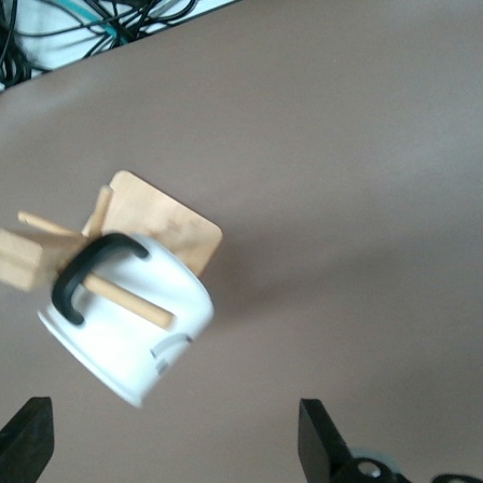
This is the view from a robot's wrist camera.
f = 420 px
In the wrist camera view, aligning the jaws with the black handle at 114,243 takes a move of 41 millimeters left and 67 millimeters up.
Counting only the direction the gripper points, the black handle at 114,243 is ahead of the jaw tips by 84 millimeters.
